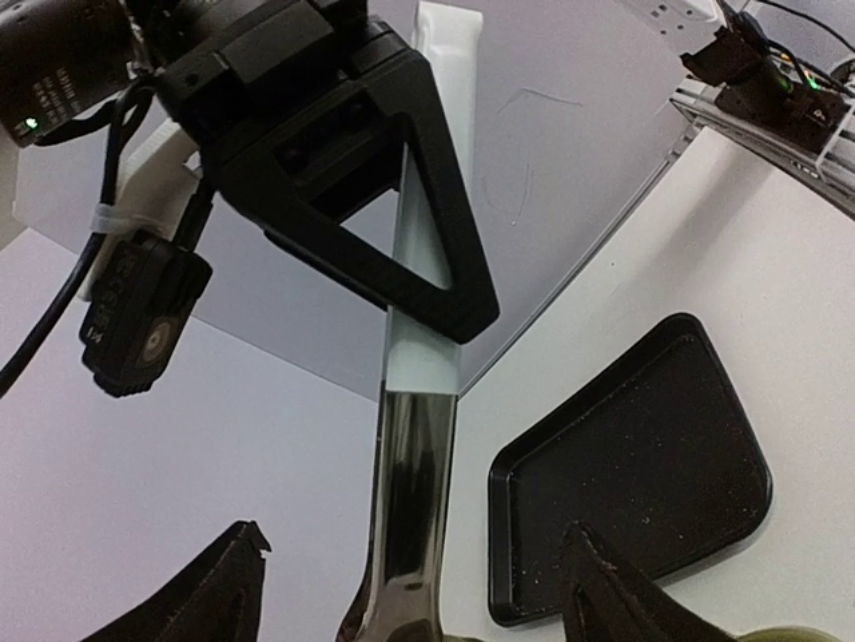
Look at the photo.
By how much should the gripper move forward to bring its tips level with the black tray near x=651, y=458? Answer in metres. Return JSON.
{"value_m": 0.228}
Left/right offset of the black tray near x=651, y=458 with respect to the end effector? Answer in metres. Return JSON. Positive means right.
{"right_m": 0.227}
